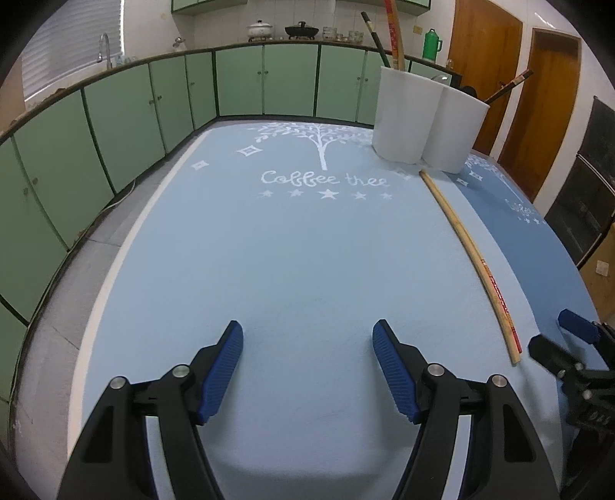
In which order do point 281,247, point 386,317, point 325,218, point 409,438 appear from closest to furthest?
point 409,438 < point 386,317 < point 281,247 < point 325,218

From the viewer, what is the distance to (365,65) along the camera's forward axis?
4.377 ft

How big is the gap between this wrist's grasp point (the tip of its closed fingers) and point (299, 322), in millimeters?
4

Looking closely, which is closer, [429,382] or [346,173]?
[429,382]

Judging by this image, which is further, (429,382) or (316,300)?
(316,300)

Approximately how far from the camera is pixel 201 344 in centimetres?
11.6

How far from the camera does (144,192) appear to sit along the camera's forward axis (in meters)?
1.073

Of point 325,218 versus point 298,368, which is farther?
point 325,218

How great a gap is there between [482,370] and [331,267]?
0.127 metres

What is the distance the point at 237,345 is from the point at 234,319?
22 mm

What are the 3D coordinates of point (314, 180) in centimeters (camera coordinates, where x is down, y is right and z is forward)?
(-8.0, 0.7, 22.4)

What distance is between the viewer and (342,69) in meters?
1.405

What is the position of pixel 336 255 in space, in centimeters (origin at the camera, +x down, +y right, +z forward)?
(-0.4, 2.0, 16.3)

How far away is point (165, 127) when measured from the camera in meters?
1.189

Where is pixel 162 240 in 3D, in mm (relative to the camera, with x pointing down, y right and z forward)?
(-17, -116, 163)

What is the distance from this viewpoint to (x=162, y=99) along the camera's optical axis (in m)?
1.042

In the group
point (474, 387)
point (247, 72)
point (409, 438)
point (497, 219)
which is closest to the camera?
point (474, 387)

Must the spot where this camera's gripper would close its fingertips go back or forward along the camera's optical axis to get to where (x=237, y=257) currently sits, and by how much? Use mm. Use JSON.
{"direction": "forward", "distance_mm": 26}

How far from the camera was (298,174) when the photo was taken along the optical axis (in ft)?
0.754

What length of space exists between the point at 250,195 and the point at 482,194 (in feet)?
0.995

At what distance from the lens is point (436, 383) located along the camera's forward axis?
0.066 meters

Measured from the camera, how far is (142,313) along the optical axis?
0.400 feet

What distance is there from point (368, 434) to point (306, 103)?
215.5 cm

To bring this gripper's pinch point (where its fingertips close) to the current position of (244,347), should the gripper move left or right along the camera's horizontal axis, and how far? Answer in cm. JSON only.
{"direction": "left", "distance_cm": 3.4}

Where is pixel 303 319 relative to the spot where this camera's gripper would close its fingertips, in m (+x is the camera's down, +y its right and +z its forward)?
(-0.002, -0.002, 0.001)

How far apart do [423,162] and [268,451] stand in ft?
1.172

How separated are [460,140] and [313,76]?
1845 mm
